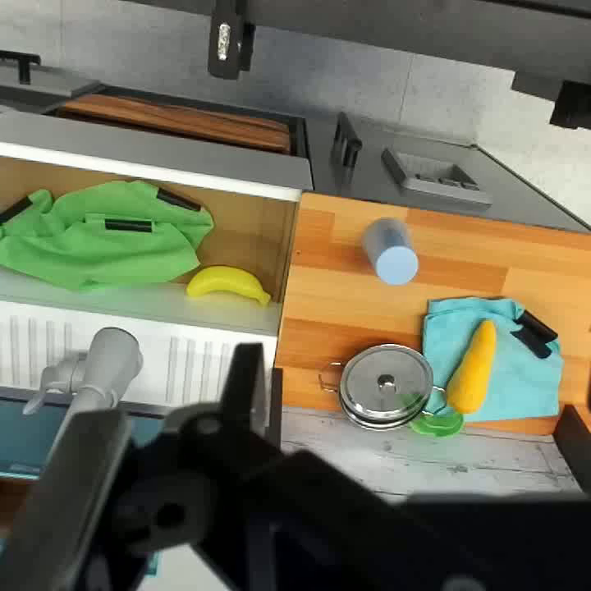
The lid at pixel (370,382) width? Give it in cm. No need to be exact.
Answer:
10cm
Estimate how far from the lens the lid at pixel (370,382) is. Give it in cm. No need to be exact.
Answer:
66cm
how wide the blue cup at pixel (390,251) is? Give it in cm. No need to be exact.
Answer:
4cm
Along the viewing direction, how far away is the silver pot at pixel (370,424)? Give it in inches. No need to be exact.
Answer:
26in
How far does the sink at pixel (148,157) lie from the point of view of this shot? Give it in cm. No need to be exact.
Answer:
62cm
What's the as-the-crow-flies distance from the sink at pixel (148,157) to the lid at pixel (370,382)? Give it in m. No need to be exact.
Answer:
0.33m
